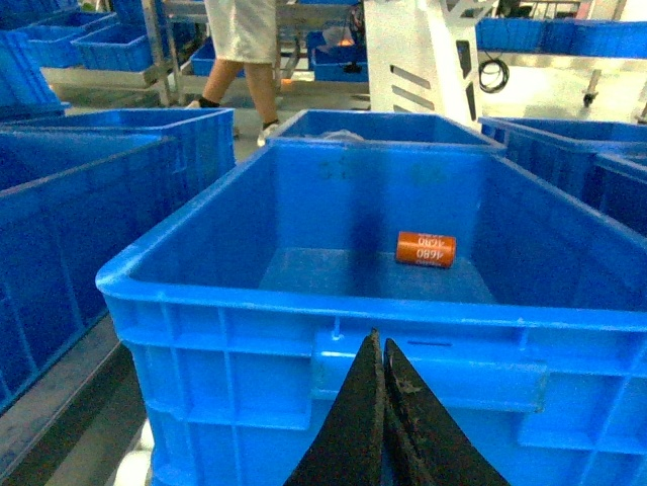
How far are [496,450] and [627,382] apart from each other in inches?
2.89

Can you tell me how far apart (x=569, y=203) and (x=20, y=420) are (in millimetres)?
465

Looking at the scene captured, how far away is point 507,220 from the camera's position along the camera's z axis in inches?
18.42

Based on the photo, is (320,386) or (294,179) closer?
(320,386)

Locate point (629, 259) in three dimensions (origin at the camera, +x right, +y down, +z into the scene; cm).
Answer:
(19.7, 0.5, 26.7)

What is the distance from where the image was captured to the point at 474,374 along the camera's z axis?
0.579 ft

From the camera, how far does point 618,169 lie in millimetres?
528

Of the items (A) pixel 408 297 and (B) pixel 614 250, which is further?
(A) pixel 408 297

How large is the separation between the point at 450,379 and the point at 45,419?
29.8 cm

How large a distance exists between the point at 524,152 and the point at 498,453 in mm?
670

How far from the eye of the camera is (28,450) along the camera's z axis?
0.280 m

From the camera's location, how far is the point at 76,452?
30.4cm

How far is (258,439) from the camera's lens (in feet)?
0.734

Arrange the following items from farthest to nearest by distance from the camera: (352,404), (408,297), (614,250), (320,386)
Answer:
(408,297)
(614,250)
(320,386)
(352,404)

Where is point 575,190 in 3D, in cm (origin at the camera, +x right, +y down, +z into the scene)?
(36.6, -9.3, 60.5)

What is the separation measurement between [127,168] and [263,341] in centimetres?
40.5

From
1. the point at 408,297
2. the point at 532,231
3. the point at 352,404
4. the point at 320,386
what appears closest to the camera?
the point at 352,404

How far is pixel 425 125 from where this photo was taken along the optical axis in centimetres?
97.9

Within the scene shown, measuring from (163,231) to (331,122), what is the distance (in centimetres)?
77.6

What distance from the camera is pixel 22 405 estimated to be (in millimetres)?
312

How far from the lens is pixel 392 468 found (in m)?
0.064

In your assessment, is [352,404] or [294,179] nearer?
[352,404]

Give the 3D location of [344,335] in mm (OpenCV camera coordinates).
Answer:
(6, 38, 186)
